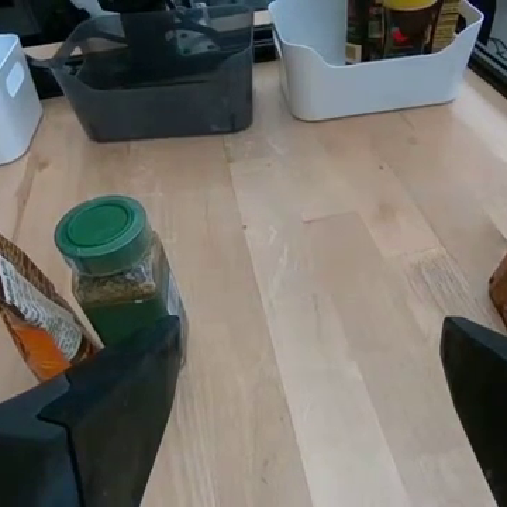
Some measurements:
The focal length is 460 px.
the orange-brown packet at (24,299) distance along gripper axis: 0.095 m
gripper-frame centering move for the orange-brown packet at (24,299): left by 0.124 m / down by 0.038 m
